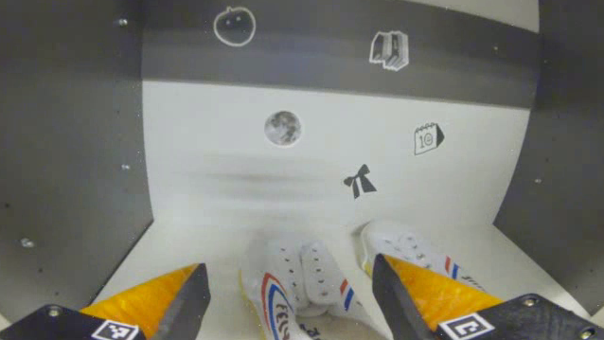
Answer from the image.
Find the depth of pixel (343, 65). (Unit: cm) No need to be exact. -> Roughly 31 centimetres.
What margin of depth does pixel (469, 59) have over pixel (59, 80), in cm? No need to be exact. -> Roughly 15 centimetres.
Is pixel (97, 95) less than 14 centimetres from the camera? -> No.
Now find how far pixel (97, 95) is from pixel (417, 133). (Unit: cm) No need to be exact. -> Roughly 35 centimetres.
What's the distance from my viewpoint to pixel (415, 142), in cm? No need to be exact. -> Roughly 35 centimetres.
